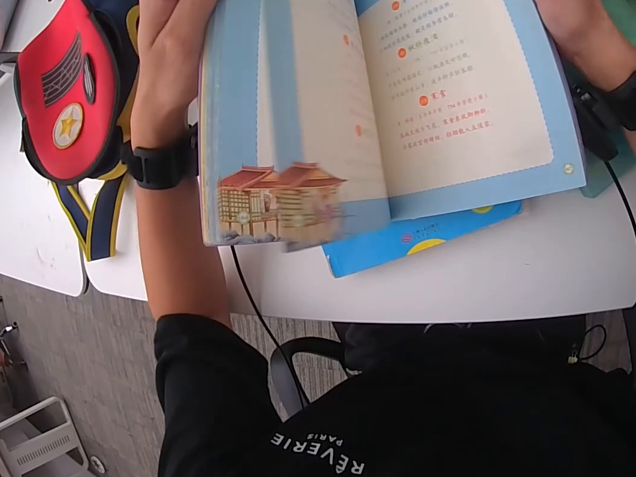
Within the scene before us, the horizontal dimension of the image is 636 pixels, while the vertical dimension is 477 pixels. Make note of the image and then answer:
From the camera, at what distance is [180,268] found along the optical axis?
0.307 m

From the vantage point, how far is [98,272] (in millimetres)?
526

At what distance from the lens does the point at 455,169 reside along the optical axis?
0.244m

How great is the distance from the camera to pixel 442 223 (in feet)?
0.970

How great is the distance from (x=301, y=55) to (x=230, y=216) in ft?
0.301

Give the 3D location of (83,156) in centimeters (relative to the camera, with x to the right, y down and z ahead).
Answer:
(-29.3, -9.2, 38.1)

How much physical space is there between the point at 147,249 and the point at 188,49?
19.0cm

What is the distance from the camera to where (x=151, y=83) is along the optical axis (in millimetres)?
193

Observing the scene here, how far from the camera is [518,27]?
178 mm

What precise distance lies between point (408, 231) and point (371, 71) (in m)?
0.137

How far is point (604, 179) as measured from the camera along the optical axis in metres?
0.247

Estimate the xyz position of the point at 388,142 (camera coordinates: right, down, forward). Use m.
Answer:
(0.055, -0.074, 0.277)

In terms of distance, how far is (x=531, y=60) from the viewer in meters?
0.182

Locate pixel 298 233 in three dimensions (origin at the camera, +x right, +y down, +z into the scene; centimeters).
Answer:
(-0.9, -0.2, 16.8)

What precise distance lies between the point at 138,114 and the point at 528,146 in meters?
0.259

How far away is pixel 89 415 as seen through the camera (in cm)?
202.3
